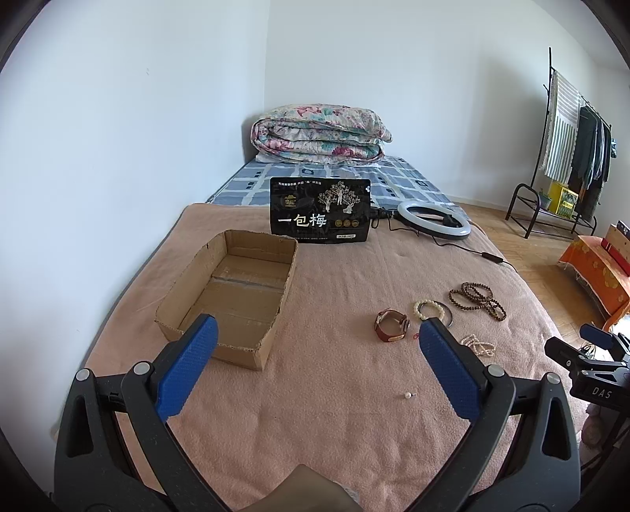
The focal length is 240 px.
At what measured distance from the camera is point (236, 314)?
375 mm

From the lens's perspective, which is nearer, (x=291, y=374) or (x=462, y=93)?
(x=291, y=374)

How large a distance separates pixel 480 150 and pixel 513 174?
49.1 cm

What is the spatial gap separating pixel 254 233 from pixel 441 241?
50.0 centimetres

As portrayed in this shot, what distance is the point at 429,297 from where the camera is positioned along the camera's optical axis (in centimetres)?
43.5

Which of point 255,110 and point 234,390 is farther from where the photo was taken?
point 255,110

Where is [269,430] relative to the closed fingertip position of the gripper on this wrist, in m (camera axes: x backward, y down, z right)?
(-0.100, 0.187, -0.056)

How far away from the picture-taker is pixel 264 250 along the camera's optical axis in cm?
49.3

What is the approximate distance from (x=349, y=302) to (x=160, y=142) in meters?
0.583

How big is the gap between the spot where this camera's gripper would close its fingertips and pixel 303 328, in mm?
257

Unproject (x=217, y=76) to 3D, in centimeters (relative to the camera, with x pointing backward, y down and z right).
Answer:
(-69.0, -65.0, -37.3)

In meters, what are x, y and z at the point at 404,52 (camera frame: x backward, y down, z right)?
(-1.219, -1.396, 0.630)

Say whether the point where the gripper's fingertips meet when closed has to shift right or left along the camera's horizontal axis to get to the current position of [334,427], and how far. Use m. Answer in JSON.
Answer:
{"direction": "right", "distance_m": 0.022}

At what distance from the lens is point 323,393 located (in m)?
0.279

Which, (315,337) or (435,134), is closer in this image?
(315,337)

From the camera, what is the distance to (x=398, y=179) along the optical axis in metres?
1.155

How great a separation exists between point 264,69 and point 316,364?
172.0 centimetres

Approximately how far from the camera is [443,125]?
59.17 inches

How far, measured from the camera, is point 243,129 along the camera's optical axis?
44.91 inches

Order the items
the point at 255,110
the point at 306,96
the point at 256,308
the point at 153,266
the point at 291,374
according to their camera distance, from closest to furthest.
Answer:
the point at 291,374 → the point at 256,308 → the point at 153,266 → the point at 255,110 → the point at 306,96

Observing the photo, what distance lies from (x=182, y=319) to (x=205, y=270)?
0.367ft

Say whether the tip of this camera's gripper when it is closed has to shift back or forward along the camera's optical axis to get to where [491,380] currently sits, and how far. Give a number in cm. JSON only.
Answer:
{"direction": "back", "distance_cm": 7.3}

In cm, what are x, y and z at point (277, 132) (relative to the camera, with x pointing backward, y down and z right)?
(-113.7, -59.2, -20.0)

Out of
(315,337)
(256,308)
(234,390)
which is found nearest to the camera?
(234,390)

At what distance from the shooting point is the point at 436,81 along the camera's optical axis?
1320mm

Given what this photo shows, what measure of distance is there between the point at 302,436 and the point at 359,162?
1269mm

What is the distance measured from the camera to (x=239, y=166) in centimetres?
116.5
